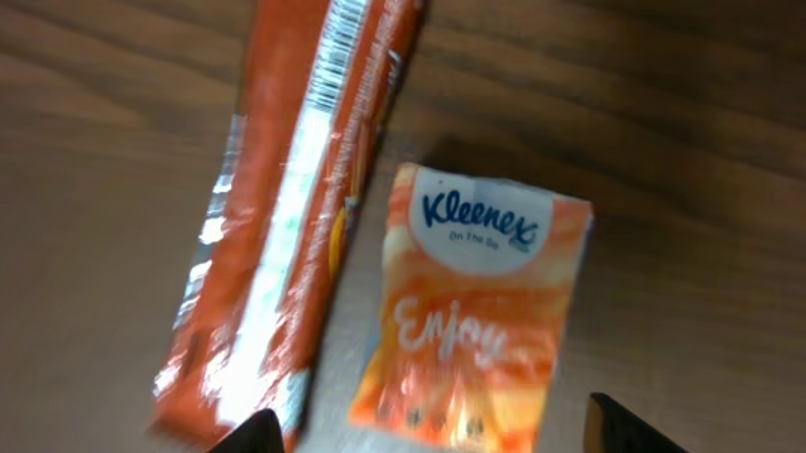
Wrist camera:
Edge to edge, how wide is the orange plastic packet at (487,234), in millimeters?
I'd say 48 mm.

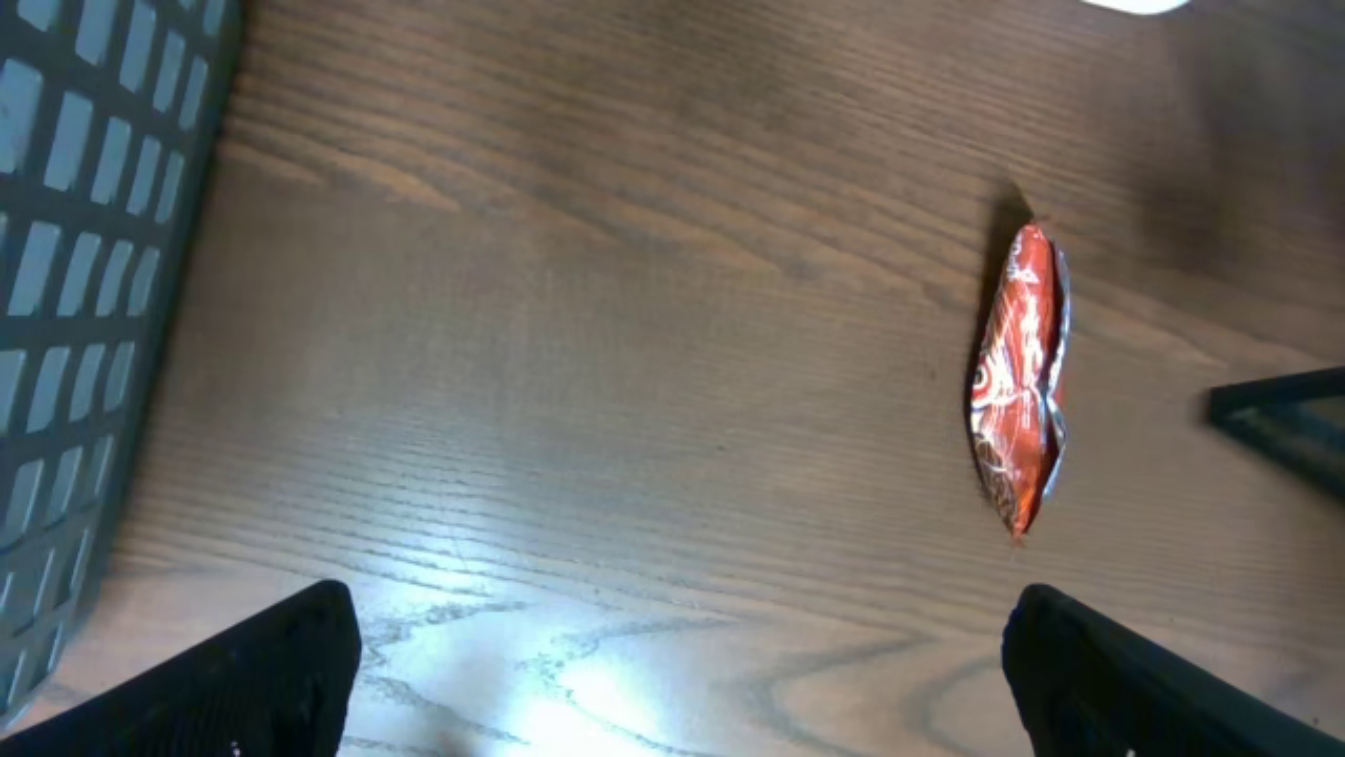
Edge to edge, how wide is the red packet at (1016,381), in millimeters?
I'd say 44 mm.

